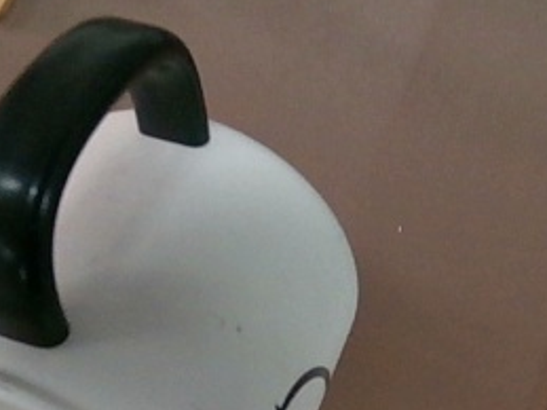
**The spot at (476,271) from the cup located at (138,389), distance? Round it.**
approx. 41 cm

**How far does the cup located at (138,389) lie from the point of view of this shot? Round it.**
approx. 13 cm

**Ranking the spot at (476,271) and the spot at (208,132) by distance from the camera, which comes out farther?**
the spot at (476,271)

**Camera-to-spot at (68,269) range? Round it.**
approx. 14 cm

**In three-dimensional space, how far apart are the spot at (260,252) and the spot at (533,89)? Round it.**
approx. 39 cm

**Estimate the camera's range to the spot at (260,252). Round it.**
approx. 16 cm

